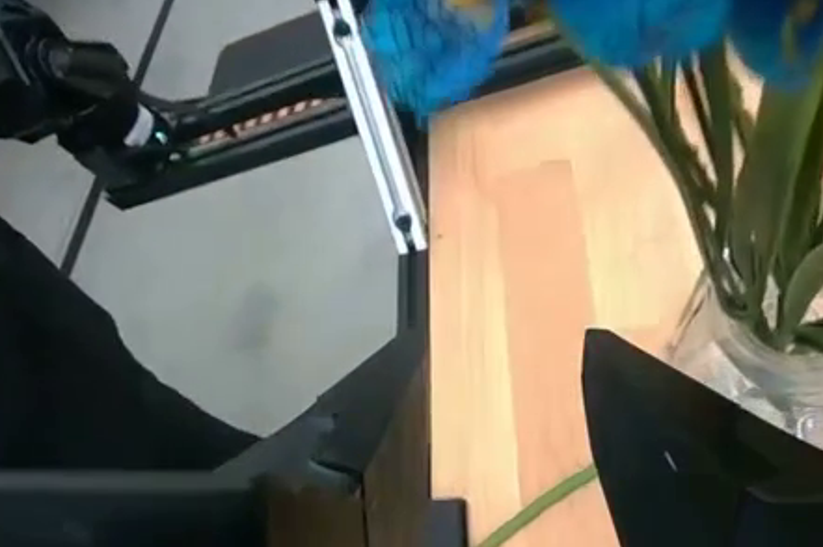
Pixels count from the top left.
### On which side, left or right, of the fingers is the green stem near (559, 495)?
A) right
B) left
A

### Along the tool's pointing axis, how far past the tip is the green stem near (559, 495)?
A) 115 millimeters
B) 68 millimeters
A

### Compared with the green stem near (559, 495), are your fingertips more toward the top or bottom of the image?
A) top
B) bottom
A

